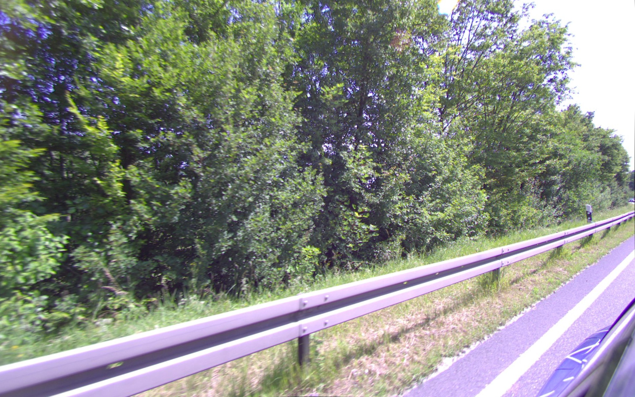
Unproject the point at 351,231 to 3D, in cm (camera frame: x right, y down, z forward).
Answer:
(90, 83, 779)

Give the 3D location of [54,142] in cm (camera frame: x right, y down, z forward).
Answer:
(-383, -74, 485)

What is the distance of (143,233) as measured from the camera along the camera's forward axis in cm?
516

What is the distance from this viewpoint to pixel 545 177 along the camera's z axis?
1981 cm

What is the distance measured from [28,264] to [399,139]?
310 inches

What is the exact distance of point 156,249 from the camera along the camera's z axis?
5217 millimetres

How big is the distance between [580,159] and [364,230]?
21372 mm

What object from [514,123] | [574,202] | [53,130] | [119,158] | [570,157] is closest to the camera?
[53,130]

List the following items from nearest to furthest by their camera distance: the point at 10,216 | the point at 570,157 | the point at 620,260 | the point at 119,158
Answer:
the point at 10,216, the point at 119,158, the point at 620,260, the point at 570,157

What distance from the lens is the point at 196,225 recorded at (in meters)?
5.09

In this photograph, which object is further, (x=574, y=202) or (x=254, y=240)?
(x=574, y=202)

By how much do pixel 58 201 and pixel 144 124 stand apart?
1.72m

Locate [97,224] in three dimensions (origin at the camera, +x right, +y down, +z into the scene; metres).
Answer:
(-3.32, 0.44, 5.03)

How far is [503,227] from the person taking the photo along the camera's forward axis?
14.8 m

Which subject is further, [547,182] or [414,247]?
[547,182]

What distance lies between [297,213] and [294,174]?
82 centimetres

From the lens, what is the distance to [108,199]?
182 inches

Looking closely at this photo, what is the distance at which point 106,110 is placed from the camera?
4.72 m

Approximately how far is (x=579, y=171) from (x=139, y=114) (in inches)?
1039

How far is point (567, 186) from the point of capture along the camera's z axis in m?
22.4

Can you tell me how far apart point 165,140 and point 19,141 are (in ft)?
6.01

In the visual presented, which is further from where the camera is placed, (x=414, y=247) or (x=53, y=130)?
(x=414, y=247)

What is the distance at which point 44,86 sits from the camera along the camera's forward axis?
5.35 meters
